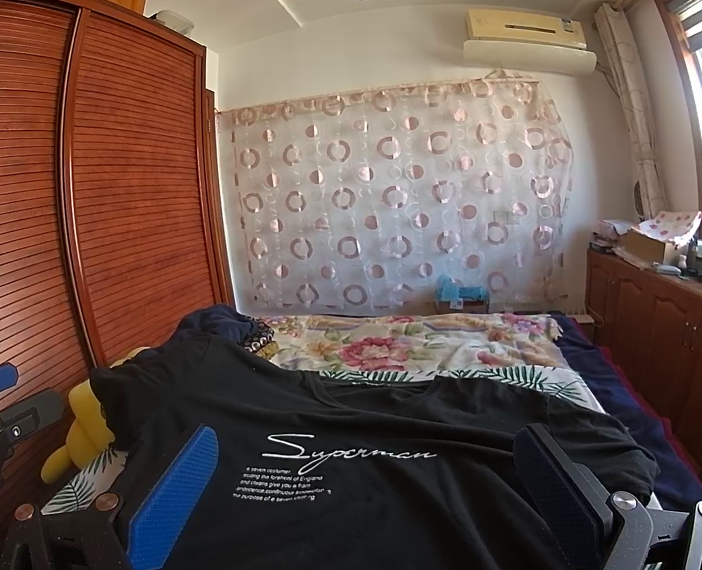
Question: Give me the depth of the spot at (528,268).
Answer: Looks like 1.97 meters.

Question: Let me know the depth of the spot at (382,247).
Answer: It's roughly 2.16 meters from the lens.

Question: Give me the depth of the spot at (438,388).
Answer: I'd estimate 0.39 meters.

